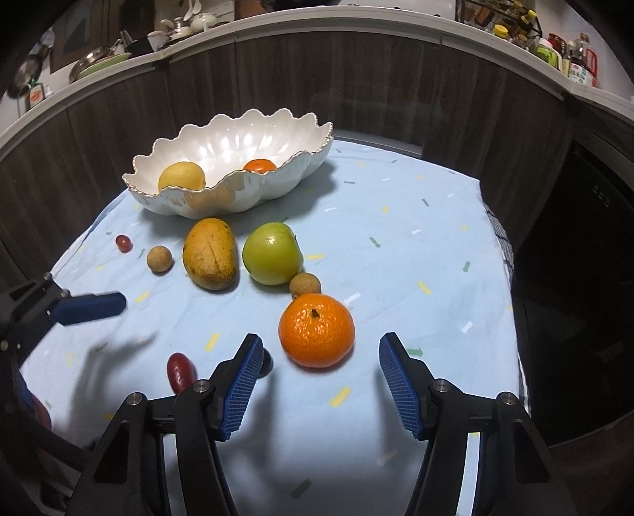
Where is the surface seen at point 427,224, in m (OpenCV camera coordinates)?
(0.119, -0.055, 0.249)

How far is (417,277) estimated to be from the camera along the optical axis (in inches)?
7.81

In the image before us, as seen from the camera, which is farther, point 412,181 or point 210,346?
point 412,181

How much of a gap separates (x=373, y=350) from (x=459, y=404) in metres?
0.095

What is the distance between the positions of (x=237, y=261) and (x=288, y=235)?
66mm

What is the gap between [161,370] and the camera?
0.139 meters

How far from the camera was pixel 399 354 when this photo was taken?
3.79 inches

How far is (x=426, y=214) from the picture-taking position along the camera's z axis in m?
0.263

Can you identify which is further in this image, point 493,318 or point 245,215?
point 245,215

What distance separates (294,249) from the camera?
0.173m

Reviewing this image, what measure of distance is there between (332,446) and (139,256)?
0.259 m

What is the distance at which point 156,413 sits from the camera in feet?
0.198

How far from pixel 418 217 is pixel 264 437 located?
10.09 inches

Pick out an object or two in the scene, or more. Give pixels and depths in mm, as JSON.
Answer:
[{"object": "large orange", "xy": [316, 330], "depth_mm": 132}]

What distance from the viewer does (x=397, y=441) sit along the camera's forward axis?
115mm

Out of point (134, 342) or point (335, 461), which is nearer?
point (335, 461)

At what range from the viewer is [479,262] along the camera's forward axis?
0.676 ft

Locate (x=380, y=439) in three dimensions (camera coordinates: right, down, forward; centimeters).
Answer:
(3.5, 9.7, 11.7)
